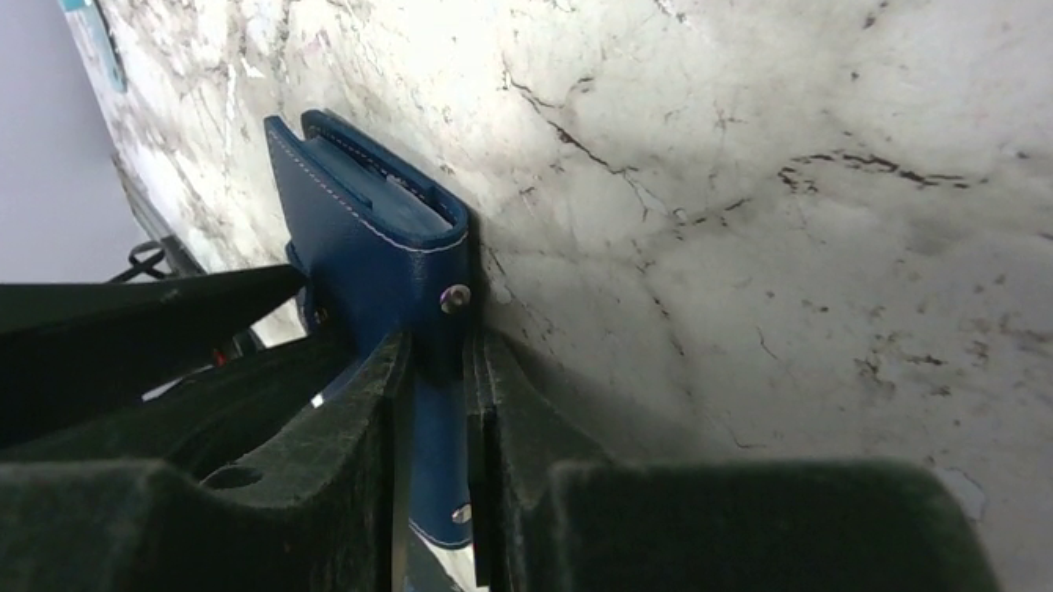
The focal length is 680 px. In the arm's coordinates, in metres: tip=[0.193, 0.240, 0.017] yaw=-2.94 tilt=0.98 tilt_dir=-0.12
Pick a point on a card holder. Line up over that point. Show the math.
Card holder: pixel (376, 222)
Where the gripper would land: (479, 326)
Offset right in the picture ≈ -0.013 m
Offset up in the picture ≈ 0.026 m
Picture right, in the arm's axes = (cos(yaw), sin(yaw)) = (cos(-2.94), sin(-2.94)) = (-0.980, -0.200)
Picture up, in the arm's axes = (-sin(yaw), cos(yaw)) = (0.200, -0.980)
Move = offset right × picture right + offset up × picture up = -0.013 × (-0.980, -0.200) + 0.026 × (0.200, -0.980) = (0.018, -0.023) m
Target = tip + move = (0.193, 0.240) + (0.018, -0.023) = (0.211, 0.217) m
Distance to move = √(0.018² + (-0.023)²) = 0.029 m
Lined up to begin with (within 0.02 m)? 0.029 ≥ 0.02, so no
